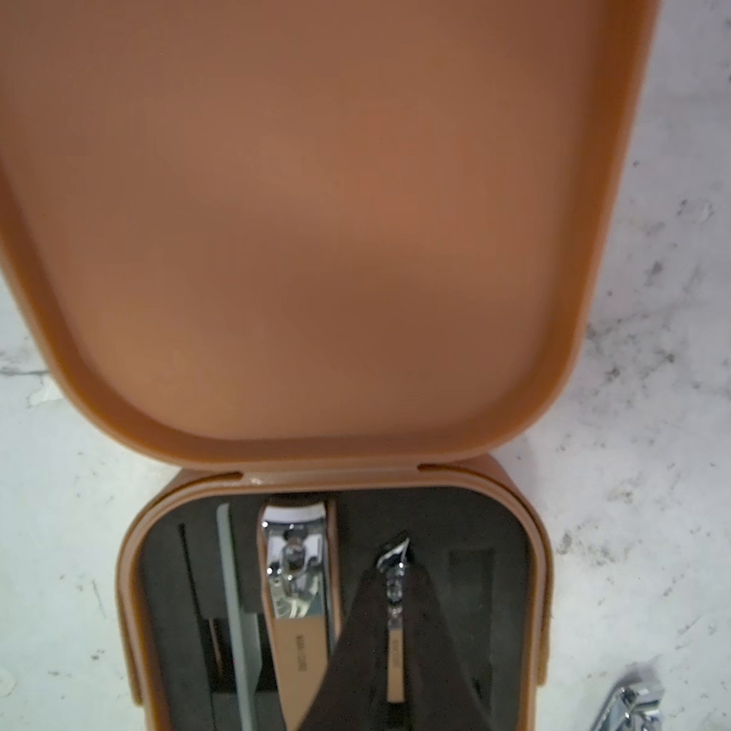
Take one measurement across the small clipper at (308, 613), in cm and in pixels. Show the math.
Physical span ≈ 1.7 cm
Endpoints: (266, 618), (335, 611)
Apparent span = √((335 − 266)² + (618 − 611)²) = 69 px
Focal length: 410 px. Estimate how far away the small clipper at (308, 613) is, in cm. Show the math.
Distance = focal length × physical span ÷ apparent span = 410 × 1.7 ÷ 69 = 10.1 cm
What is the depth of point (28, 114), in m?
0.070
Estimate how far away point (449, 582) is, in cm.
10.9
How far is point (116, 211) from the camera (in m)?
0.077
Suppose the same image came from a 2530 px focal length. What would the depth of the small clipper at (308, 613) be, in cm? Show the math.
Distance = focal length × physical span ÷ apparent span = 2530 × 1.7 ÷ 69 = 62.3 cm
